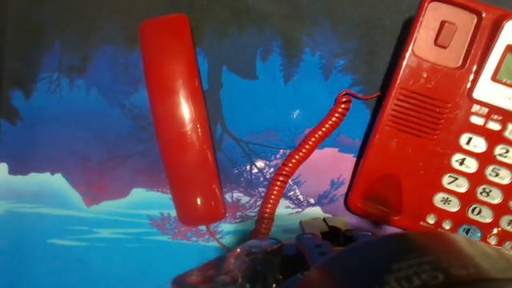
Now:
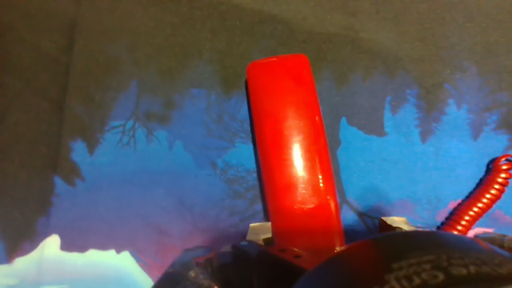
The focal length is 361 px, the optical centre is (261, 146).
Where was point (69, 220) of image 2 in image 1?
[13, 151]
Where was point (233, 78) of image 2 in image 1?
[135, 35]
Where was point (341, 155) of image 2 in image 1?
[222, 95]
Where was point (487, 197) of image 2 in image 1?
[329, 123]
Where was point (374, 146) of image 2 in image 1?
[248, 88]
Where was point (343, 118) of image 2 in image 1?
[224, 65]
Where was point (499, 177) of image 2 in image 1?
[340, 107]
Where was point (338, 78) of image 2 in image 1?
[219, 33]
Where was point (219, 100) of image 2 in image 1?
[125, 54]
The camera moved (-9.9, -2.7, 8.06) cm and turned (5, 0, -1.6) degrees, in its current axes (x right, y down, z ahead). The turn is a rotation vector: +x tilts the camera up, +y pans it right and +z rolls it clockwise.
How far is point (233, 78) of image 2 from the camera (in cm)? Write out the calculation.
In image 1: (135, 35)
Lens distortion: small
With the camera's turn undone = (135, 35) rotated by (-5, 0, 1.6) degrees = (141, 65)
Parallax in x = 141 - 233 = -92 px
Pixels from centre = 141 - 261 = -120 px
Depth = (focal length * move right - pixels from centre * move ahead) / parallax = (361 * (-9.9) - (-120) * 8.06) / (-92) = (-3573.9 - (-967.2)) / (-92) = -2606.7 / (-92) = 28.3 cm
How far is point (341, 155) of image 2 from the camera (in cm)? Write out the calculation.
In image 1: (222, 95)
Lens distortion: small
With the camera's turn undone = (222, 95) rotated by (-5, 0, 1.6) degrees = (223, 126)
Parallax in x = 223 - 341 = -118 px
Pixels from centre = 223 - 261 = -38 px
Depth = (focal length * move right - pixels from centre * move ahead) / parallax = (361 * (-9.9) - (-38) * 8.06) / (-118) = (-3573.9 - (-306.28)) / (-118) = -3267.62 / (-118) = 27.7 cm
